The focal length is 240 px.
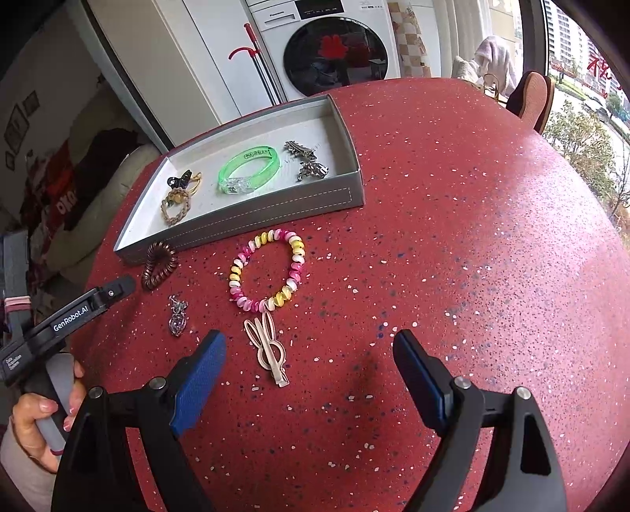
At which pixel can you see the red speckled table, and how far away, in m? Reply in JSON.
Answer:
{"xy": [453, 256], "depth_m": 0.151}

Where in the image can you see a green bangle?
(248, 169)

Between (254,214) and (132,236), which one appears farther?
(132,236)

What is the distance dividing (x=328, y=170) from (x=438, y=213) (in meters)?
0.114

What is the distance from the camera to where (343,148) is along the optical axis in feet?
0.790

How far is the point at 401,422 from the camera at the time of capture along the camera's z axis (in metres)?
0.110

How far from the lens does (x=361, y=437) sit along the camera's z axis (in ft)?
0.365

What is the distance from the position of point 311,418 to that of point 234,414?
0.054 metres

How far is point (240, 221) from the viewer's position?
0.205m

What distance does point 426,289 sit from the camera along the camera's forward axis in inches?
5.75

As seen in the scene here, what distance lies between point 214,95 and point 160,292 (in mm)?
1009

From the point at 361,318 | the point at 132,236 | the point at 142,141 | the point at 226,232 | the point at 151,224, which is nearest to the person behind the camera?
the point at 361,318

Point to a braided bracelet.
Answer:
(175, 211)

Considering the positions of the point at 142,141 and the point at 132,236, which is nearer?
the point at 132,236

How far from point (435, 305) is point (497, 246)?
7.4 cm

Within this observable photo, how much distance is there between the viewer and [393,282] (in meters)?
0.156

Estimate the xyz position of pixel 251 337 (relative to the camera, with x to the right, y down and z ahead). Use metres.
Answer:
(-0.040, 0.048, 0.162)

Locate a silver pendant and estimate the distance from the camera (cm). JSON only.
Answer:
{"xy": [176, 315], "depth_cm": 18.7}

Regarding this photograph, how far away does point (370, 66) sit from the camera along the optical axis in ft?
2.783

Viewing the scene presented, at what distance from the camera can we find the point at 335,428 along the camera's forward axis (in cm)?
11.8

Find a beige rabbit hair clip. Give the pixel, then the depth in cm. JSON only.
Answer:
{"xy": [269, 351], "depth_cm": 15.1}

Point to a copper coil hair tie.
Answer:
(158, 266)

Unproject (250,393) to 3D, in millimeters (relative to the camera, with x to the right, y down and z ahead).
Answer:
(-38, 82, 142)
